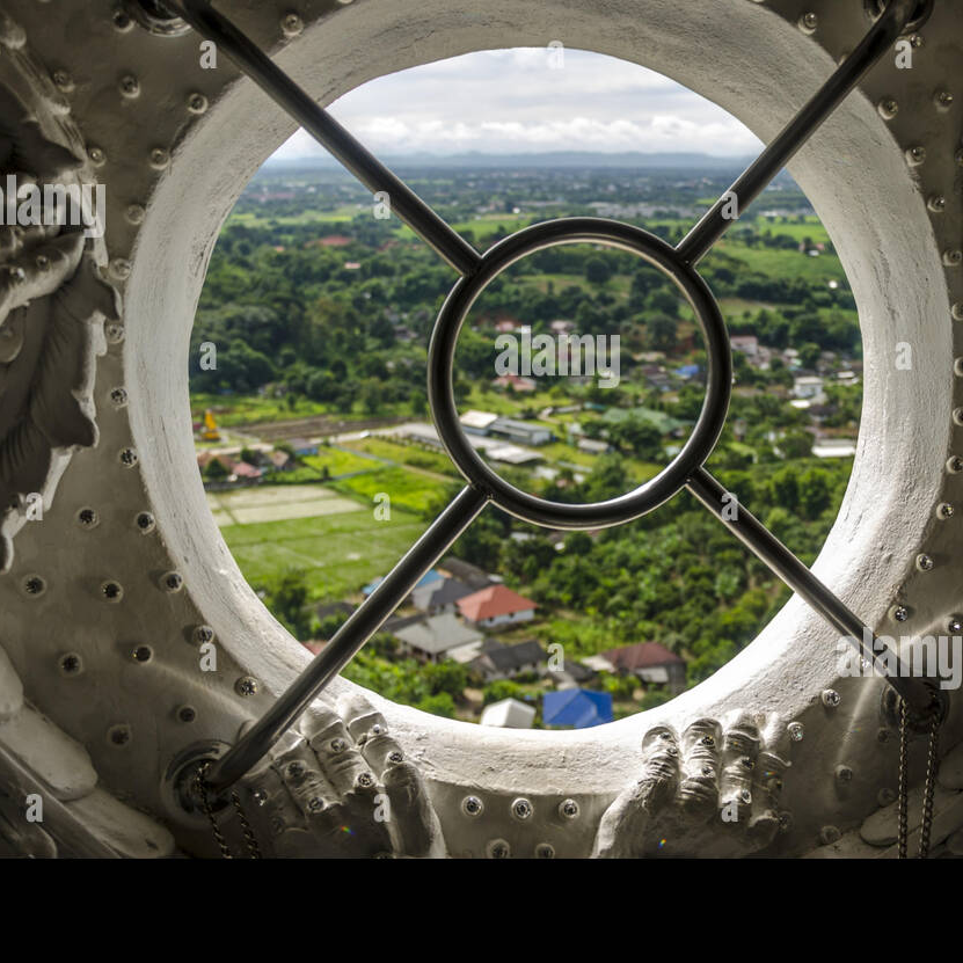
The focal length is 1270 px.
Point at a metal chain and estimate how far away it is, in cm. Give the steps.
Pixel: (904, 785)
Opposite edges: (905, 700), (917, 858)
Apparent span = √((917 - 905)² + (858 - 700)²) = 158 px
Real span ≈ 16.8 cm
Depth = focal length · real span / apparent span = 1270 · 16.8 / 158 = 135.0 cm
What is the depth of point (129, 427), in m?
1.356
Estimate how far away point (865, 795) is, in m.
1.403
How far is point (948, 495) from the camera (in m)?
1.432
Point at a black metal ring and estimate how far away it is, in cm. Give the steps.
Pixel: (671, 469)
Opposite edges: (562, 526), (598, 219)
Apparent span = √((598 - 562)² + (526 - 219)²) = 309 px
Real span ≈ 32.4 cm
Depth = focal length · real span / apparent span = 1270 · 32.4 / 309 = 133.2 cm
